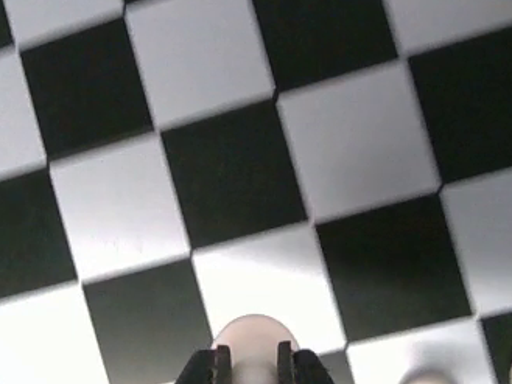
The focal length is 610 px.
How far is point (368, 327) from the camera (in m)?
0.148
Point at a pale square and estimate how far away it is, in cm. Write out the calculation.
Location: (262, 279)
Opposite edges: (209, 316), (329, 283)
Span in pixels = sqrt((329 - 209)**2 + (316 - 283)**2) = 124 px
Physical span ~ 3.2 cm
Distance from the camera = focal length * physical span / span in pixels = 610 * 3.2 / 124 = 15.7 cm
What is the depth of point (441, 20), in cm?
14.3
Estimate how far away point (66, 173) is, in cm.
16.0
